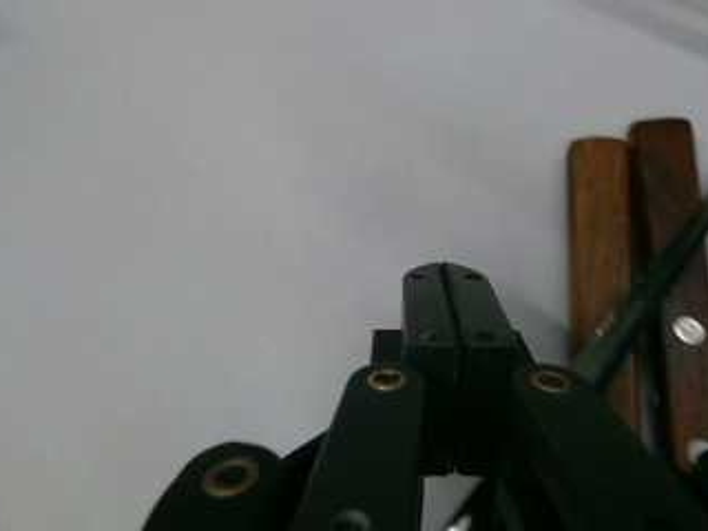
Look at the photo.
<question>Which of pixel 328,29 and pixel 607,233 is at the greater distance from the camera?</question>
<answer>pixel 328,29</answer>
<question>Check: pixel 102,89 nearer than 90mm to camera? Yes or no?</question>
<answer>no</answer>
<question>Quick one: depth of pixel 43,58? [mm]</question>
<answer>213mm</answer>
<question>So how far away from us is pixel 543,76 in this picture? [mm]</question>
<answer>148mm</answer>
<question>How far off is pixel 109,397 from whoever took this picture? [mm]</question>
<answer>142mm</answer>
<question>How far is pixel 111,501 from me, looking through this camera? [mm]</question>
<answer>130mm</answer>
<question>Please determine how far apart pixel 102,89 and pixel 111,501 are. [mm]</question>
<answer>151mm</answer>
